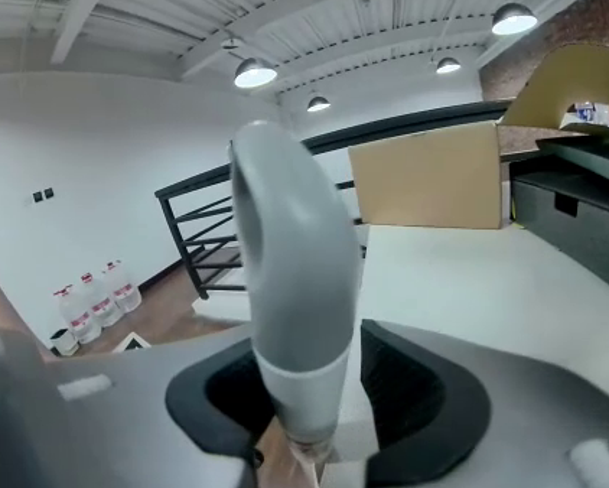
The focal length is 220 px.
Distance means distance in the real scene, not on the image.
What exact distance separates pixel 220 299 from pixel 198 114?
313.3cm

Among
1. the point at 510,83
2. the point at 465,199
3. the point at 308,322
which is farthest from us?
the point at 510,83

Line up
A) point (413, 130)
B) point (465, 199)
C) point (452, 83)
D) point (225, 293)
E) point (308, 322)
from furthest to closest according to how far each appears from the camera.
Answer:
point (452, 83) → point (225, 293) → point (413, 130) → point (465, 199) → point (308, 322)

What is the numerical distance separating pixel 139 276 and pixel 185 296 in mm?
893

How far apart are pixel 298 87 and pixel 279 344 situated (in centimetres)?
691.3

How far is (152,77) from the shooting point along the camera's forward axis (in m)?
2.234

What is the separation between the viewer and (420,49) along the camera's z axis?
3.662 meters

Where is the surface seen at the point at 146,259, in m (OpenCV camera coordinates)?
(-1.974, 0.229, 2.476)

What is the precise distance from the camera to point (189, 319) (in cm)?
167.3

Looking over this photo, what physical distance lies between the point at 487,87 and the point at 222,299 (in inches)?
277.68

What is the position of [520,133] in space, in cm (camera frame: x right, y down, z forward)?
(451.9, -222.0, 291.1)

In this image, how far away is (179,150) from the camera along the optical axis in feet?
9.419

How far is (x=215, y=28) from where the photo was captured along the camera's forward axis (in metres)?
2.062

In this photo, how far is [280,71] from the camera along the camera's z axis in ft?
12.497

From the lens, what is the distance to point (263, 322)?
0.242 ft

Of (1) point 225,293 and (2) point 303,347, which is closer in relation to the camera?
(2) point 303,347

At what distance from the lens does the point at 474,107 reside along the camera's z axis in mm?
580

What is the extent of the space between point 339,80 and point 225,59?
3274 millimetres

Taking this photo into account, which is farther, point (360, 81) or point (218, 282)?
point (360, 81)

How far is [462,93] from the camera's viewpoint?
3.963m

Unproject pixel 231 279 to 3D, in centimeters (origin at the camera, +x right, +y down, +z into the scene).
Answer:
(-65.9, 32.5, 196.1)

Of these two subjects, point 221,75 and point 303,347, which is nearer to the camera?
point 303,347

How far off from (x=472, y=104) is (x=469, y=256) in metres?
0.794
